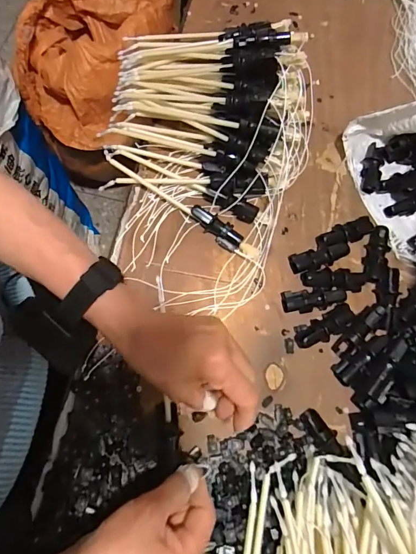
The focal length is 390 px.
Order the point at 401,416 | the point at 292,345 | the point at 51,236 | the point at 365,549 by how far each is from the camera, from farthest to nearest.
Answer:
the point at 292,345 → the point at 401,416 → the point at 365,549 → the point at 51,236

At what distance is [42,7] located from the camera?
2.204 feet

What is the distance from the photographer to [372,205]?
1.620 ft

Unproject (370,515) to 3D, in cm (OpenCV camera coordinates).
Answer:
(12.8, 18.4, 36.4)

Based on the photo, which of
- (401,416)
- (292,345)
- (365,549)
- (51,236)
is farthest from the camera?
(292,345)

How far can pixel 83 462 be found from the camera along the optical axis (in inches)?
14.95

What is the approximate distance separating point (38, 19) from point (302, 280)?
2.419 feet

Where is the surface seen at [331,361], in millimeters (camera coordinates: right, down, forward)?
(128, 81, 446)

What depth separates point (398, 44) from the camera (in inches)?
21.21

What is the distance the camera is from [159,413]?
40.5cm

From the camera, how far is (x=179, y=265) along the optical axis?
441mm

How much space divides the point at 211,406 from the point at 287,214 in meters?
0.237

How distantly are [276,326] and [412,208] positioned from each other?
224mm

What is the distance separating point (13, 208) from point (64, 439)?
216 mm

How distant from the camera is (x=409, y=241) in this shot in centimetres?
48.0

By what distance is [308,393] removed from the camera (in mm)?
435

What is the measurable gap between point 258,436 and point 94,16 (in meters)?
0.835

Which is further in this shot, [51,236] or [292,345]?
[292,345]

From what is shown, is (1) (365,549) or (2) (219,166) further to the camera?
(2) (219,166)

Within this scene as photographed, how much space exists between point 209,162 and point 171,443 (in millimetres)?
291

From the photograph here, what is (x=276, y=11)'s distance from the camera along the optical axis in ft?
1.774

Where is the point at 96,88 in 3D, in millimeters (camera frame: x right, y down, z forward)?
(-213, -359, 670)
